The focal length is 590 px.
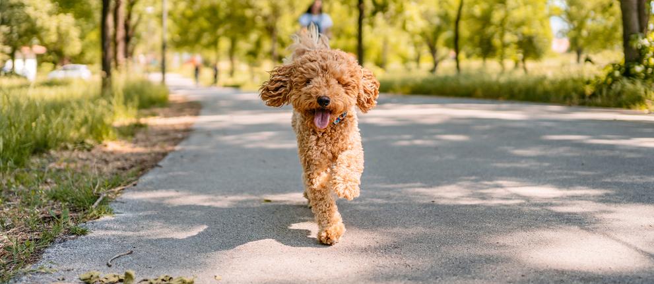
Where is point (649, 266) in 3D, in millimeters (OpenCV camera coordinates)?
(1835, 711, 3383)

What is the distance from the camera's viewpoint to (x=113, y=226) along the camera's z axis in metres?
4.71

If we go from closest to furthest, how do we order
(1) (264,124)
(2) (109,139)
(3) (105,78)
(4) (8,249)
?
(4) (8,249) → (2) (109,139) → (1) (264,124) → (3) (105,78)

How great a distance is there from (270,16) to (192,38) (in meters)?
12.1

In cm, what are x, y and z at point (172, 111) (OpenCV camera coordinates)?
(-454, -91, 1744)

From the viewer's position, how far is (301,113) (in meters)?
4.41

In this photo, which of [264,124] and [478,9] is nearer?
[264,124]

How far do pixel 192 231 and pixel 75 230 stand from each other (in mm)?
846

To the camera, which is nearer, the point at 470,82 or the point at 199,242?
the point at 199,242

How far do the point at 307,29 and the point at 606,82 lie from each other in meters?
10.4

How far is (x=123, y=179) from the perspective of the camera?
6.55 metres

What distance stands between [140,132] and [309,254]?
8.13 metres

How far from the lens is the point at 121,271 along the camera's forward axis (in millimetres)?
3621

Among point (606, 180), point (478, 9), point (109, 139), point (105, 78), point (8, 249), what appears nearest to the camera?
point (8, 249)

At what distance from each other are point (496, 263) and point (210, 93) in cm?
2682

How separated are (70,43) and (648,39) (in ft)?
118

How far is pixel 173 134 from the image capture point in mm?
11266

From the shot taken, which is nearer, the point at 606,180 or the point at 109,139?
the point at 606,180

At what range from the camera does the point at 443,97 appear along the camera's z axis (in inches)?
831

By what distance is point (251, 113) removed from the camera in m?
15.4

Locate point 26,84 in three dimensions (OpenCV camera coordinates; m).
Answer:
(-6.63, -1.27, 13.11)

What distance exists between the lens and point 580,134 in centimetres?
890

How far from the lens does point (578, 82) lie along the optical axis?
15.0 metres
